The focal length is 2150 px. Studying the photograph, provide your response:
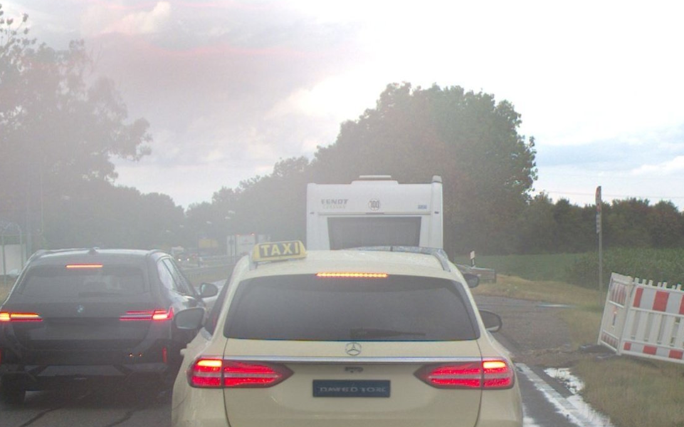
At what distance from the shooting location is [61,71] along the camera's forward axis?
78.1m

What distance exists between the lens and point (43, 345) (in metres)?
19.3

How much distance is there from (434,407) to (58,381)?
30.7 ft

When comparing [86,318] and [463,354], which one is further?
[86,318]

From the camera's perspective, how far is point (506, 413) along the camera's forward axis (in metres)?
10.4

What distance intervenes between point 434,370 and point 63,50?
6867cm

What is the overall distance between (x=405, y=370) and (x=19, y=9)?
70.8 metres

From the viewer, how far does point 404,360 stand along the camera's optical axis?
10.4 meters

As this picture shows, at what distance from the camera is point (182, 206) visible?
1943 cm

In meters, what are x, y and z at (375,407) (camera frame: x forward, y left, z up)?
(10.39, -0.16, -0.93)

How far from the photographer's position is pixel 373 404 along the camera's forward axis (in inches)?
413

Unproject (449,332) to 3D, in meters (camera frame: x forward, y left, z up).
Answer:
(10.45, -0.52, -0.58)

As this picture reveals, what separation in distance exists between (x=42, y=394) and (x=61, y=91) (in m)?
59.6

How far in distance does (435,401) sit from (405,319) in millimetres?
420

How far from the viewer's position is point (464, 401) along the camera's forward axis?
411 inches

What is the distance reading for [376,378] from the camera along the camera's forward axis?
1043 cm

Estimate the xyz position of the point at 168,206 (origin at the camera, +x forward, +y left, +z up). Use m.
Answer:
(19.41, 1.56, 0.06)

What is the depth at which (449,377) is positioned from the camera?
10413 mm

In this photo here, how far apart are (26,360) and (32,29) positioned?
59.5 m
